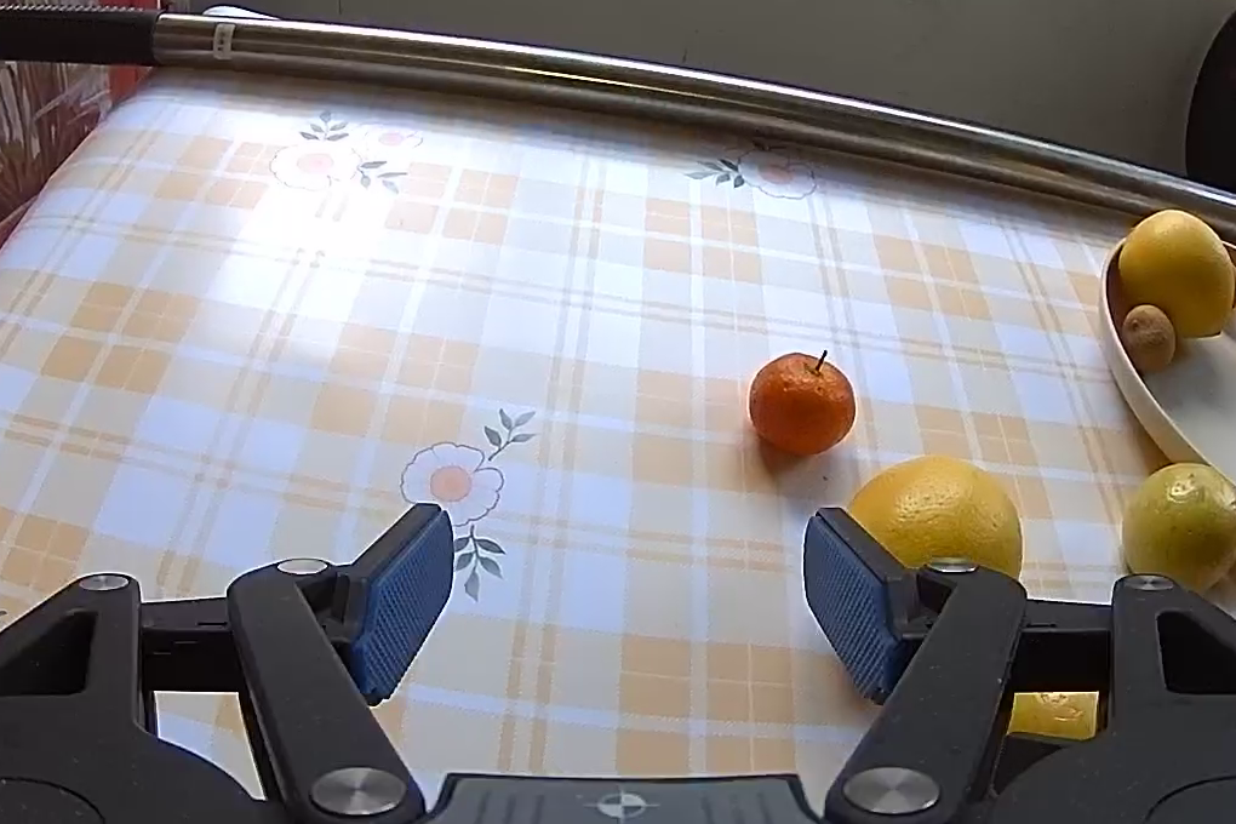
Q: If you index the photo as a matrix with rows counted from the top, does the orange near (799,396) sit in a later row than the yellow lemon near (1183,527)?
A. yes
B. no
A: B
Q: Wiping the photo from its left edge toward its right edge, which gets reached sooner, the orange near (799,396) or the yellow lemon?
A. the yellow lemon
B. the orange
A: B
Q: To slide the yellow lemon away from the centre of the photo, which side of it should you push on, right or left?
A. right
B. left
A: B
